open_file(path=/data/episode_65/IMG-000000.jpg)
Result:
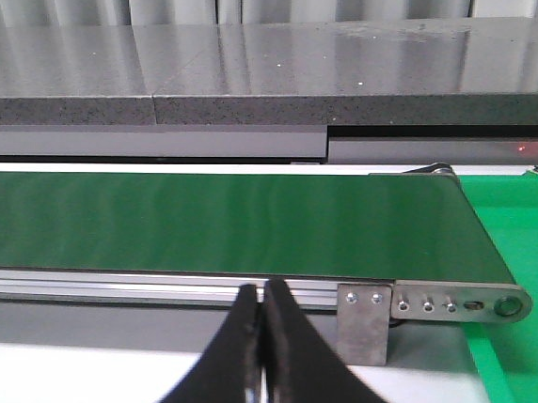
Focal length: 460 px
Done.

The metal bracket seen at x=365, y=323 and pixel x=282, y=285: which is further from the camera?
the metal bracket seen at x=365, y=323
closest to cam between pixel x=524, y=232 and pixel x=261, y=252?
pixel x=261, y=252
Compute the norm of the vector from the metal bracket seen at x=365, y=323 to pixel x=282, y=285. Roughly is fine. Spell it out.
twenty-one centimetres
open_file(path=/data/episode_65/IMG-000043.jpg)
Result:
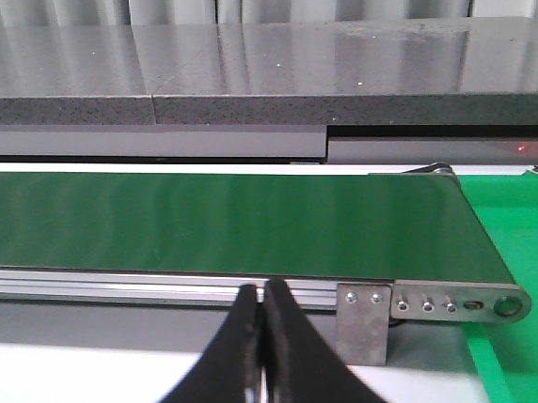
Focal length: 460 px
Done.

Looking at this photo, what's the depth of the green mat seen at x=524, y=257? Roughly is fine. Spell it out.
forty-two centimetres
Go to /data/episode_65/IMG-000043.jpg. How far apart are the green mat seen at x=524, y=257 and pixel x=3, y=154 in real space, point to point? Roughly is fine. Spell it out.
sixty-five centimetres
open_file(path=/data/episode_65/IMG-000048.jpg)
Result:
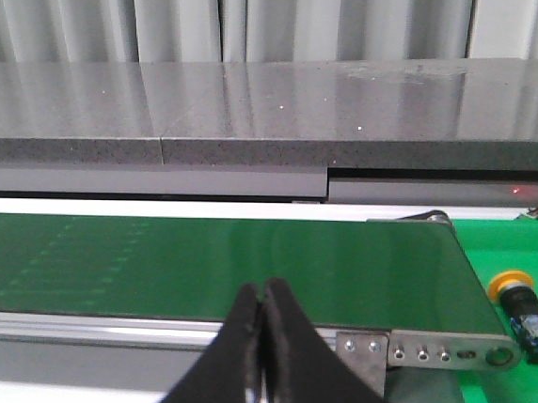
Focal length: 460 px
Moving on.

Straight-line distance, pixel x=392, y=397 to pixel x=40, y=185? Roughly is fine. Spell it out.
fifty-five centimetres
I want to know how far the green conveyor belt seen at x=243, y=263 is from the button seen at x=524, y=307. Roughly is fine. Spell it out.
twenty-three centimetres
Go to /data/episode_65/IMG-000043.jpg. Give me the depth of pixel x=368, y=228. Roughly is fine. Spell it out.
thirty-four centimetres
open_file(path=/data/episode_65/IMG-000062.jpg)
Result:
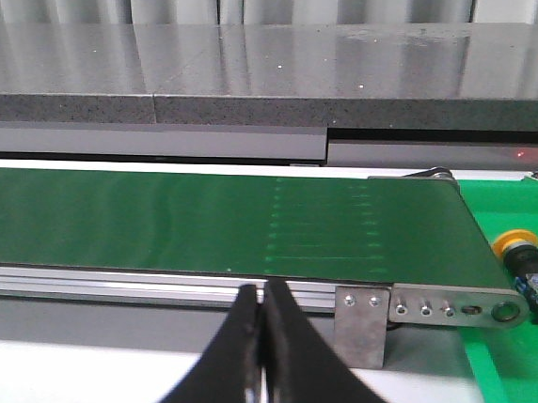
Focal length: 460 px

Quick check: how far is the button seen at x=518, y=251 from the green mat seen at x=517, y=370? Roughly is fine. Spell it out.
eleven centimetres
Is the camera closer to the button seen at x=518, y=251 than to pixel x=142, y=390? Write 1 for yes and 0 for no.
0
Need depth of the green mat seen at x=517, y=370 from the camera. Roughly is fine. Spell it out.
thirty-two centimetres
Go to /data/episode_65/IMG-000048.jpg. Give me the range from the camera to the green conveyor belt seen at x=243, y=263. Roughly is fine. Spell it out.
thirty-eight centimetres
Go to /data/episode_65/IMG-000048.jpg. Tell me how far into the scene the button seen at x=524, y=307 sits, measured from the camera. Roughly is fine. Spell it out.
thirty-nine centimetres
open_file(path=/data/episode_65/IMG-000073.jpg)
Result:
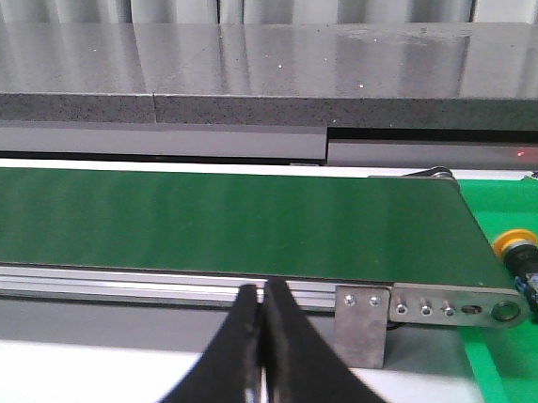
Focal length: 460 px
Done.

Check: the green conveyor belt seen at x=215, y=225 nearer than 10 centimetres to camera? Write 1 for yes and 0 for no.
0
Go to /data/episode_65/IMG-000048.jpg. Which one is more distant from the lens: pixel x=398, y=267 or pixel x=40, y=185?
pixel x=40, y=185
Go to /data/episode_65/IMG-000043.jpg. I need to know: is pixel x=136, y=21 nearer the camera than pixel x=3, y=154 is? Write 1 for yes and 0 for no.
0
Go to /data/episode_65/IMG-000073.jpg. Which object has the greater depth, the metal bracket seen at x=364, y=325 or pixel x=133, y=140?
pixel x=133, y=140
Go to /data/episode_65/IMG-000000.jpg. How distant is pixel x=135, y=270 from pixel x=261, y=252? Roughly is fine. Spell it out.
nine centimetres
